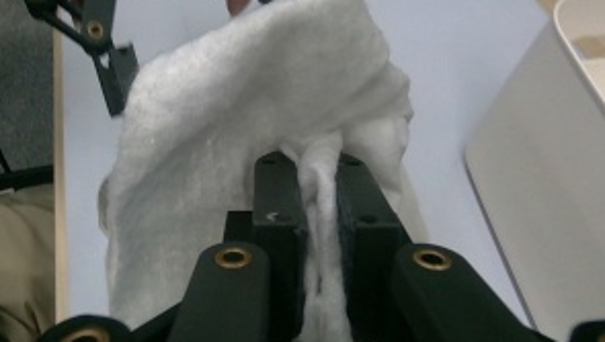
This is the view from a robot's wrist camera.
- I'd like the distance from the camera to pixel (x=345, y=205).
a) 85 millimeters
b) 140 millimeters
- a
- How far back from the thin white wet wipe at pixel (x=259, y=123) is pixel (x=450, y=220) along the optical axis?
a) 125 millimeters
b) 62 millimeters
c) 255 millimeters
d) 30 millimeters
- c
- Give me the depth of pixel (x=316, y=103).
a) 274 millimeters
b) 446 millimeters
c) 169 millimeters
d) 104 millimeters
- d
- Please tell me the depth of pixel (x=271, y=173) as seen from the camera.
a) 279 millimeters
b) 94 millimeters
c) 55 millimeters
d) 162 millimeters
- b
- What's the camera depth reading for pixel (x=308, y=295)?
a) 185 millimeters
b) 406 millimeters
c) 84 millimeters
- c
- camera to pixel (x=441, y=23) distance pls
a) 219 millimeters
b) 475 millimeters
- b
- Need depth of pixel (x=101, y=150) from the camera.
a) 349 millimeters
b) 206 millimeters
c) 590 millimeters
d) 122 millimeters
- a
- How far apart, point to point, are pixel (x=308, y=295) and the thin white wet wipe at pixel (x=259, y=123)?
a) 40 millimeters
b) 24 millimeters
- a
